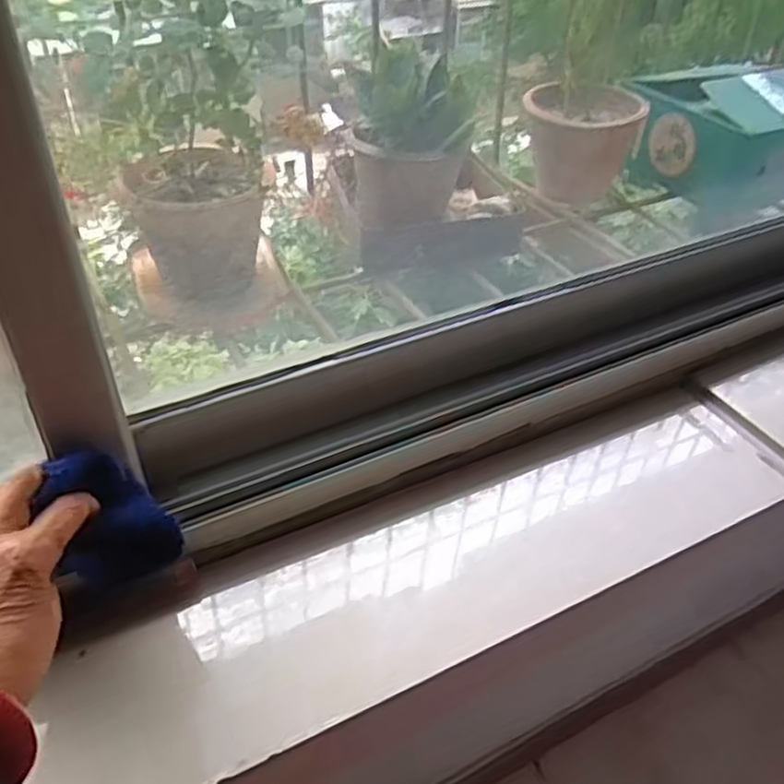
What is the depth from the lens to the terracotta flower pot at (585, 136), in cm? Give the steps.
Edge pixels: (522, 106), (649, 106)
True size across the view ≈ 18.7 cm
Apparent size = 649 - 522 = 127 px
Focal length ≈ 730 px
Depth = focal length * true size / apparent size = 730 * 18.7 / 127 = 107.5 cm
